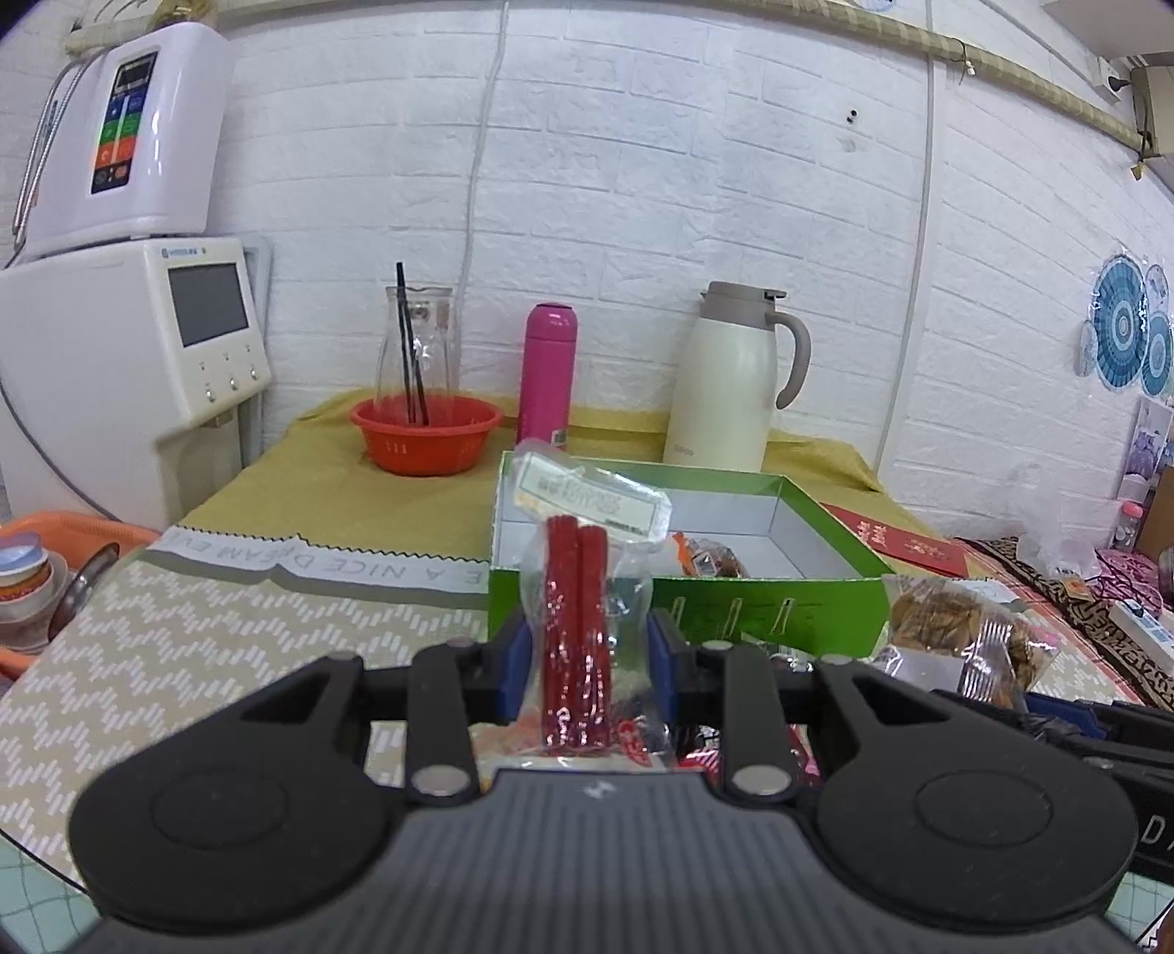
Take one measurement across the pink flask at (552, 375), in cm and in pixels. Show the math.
Actual span ~ 6.3 cm
Opposite edges: (521, 372), (573, 377)
Span in pixels = sqrt((573 - 521)**2 + (377 - 372)**2) = 52 px
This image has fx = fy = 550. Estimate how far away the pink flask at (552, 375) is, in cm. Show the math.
Distance = focal length * actual span / span in pixels = 550 * 6.3 / 52 = 66.6 cm
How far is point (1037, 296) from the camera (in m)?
0.731
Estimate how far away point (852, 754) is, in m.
0.063
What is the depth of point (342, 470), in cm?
55.7
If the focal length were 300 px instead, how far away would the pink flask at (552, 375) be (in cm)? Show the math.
Distance = focal length * actual span / span in pixels = 300 * 6.3 / 52 = 36.3 cm
